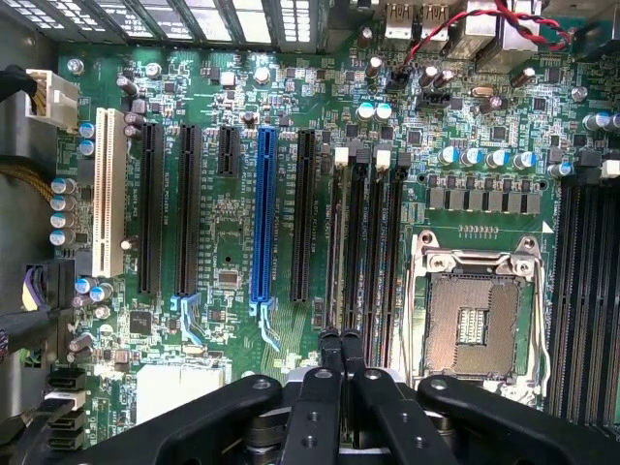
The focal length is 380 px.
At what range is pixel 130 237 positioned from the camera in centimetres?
20.3

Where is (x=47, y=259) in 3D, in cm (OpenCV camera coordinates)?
(-14.3, 1.2, 20.6)

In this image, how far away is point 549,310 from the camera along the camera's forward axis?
20.8cm

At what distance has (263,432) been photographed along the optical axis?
0.097m

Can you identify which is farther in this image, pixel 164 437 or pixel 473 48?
pixel 473 48

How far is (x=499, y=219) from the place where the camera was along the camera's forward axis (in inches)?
8.11

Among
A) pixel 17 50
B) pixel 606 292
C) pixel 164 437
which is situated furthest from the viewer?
pixel 606 292

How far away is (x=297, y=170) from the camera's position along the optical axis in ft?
0.653

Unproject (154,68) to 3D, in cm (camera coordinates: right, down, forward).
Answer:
(-8.2, -9.0, 20.1)

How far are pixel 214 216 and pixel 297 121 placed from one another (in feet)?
0.223

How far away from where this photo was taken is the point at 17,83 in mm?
153

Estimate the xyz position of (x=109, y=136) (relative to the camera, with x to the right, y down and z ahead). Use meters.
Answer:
(-0.100, -0.050, 0.189)

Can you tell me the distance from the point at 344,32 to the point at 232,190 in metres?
0.103

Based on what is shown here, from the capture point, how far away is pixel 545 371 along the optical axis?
20.6cm

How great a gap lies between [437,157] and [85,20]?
18.8cm

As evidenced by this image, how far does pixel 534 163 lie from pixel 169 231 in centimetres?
19.7

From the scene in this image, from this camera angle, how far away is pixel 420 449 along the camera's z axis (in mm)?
73

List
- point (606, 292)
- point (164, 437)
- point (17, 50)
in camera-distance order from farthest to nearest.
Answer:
point (606, 292), point (17, 50), point (164, 437)

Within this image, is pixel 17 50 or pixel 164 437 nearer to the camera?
pixel 164 437

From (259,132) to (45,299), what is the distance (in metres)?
0.127

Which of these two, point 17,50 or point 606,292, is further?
point 606,292

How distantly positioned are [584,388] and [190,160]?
0.247m

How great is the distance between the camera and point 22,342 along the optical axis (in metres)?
0.146
